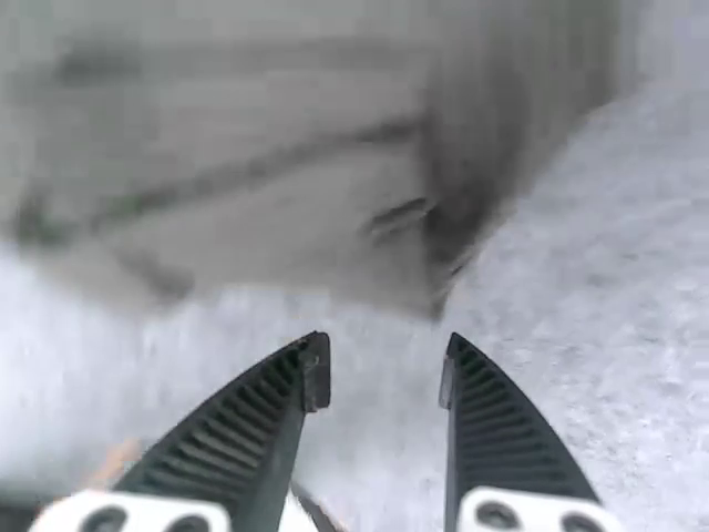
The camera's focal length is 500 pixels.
**Is the separation between point (438, 456) and the camera under 300 millimeters? True or false?**
true

**Could you tell me how far apart point (438, 456) and point (638, 513) really are (millimetres)?**
97

**How much greater is the camera distance to point (514, 350) than to point (406, 74) (millimetres)?**
44

